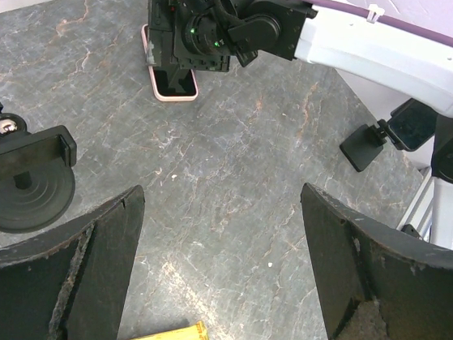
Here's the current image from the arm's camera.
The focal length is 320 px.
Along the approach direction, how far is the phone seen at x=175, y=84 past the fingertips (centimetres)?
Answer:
34.6 cm
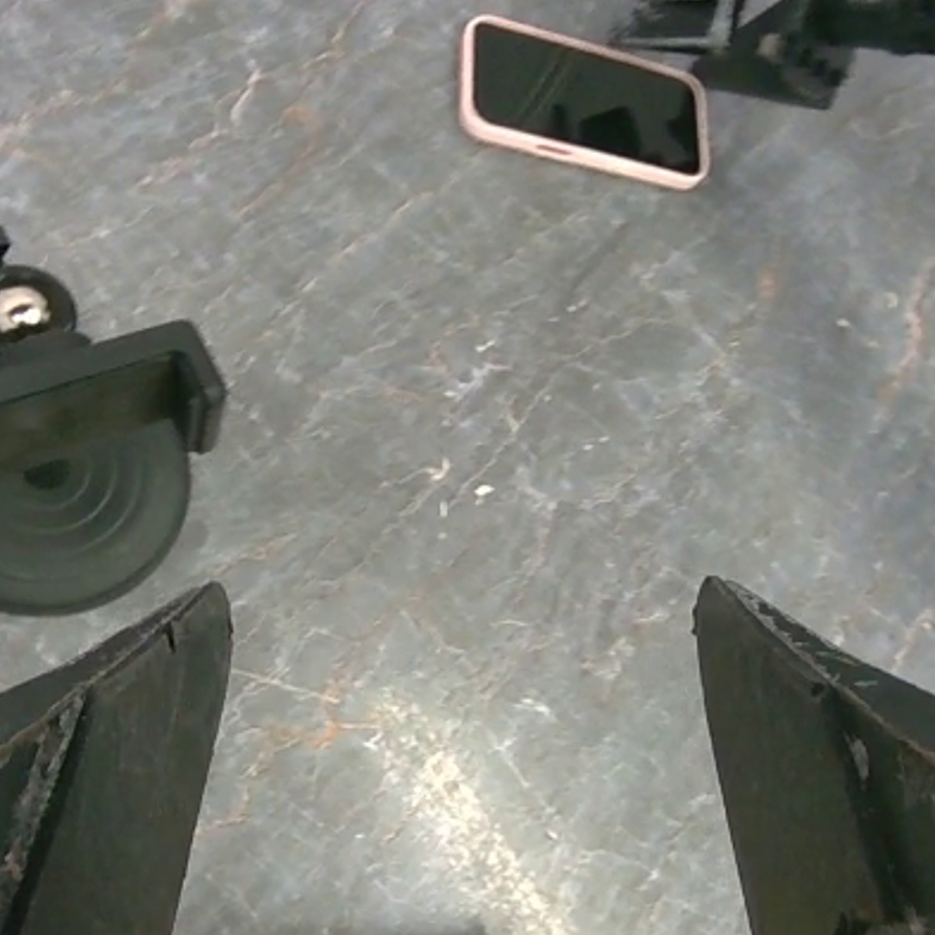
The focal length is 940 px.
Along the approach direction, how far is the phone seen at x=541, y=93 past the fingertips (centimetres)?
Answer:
41.6 cm
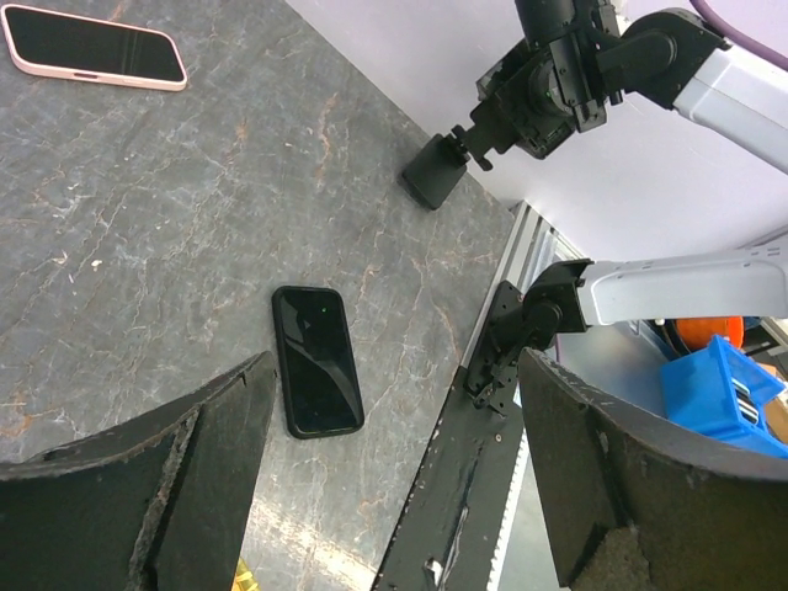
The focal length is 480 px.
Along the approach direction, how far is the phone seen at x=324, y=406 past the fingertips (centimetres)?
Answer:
12.7 cm
